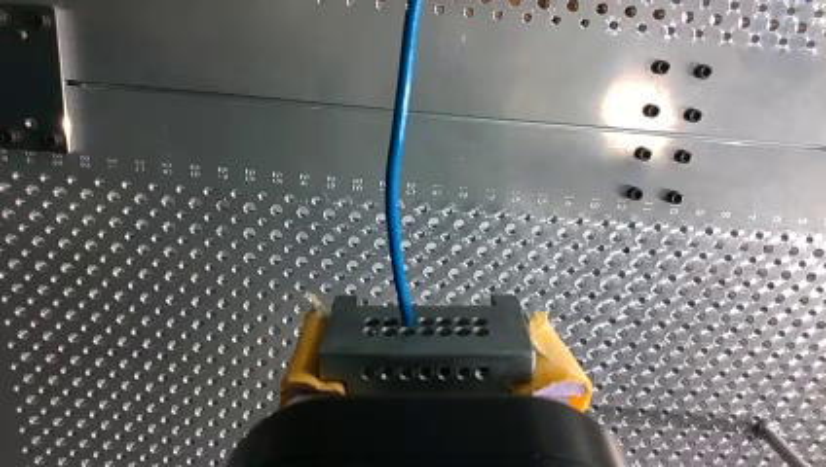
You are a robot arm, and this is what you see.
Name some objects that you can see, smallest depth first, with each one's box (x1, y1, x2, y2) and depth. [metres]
black screw: [35, 14, 53, 29]; 0.397 m
black metal plate: [0, 4, 66, 154]; 0.415 m
black screw: [0, 128, 21, 146]; 0.420 m

